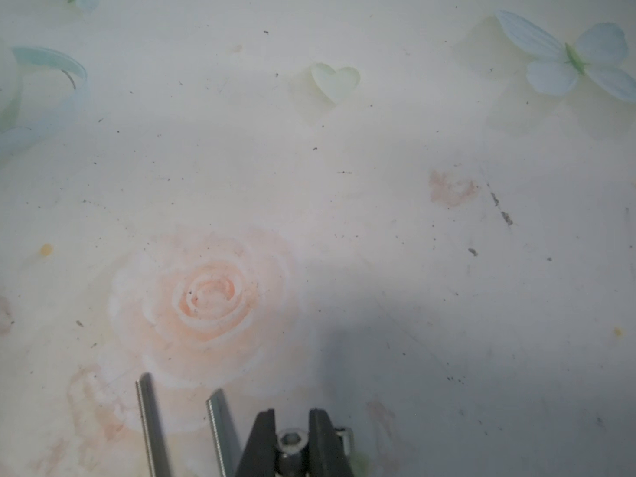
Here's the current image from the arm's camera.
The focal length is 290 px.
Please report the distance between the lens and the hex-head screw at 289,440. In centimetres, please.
8.2 centimetres
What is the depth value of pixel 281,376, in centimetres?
13.3 centimetres
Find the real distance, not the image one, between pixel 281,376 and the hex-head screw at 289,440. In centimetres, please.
5.3 centimetres
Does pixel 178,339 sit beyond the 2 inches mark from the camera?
Yes
